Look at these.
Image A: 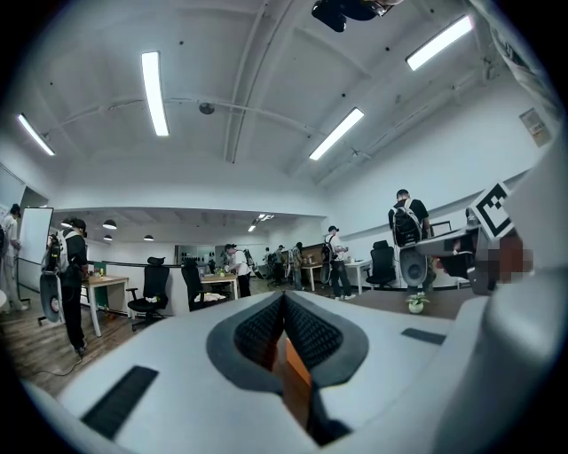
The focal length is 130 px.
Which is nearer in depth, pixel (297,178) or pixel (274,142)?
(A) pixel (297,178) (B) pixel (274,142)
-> B
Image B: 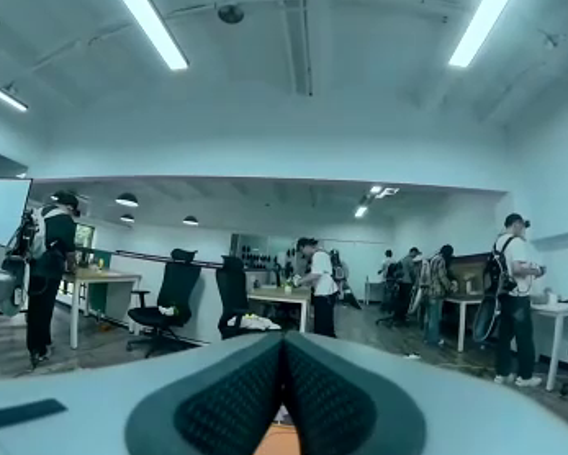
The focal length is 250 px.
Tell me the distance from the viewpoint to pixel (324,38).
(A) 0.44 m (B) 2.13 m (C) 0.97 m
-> B
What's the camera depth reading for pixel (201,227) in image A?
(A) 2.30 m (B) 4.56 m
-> B
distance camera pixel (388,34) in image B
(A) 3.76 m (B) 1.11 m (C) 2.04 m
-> C
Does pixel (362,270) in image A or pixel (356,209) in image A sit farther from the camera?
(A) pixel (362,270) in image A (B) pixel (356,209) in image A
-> B
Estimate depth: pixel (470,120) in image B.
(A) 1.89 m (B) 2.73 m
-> B
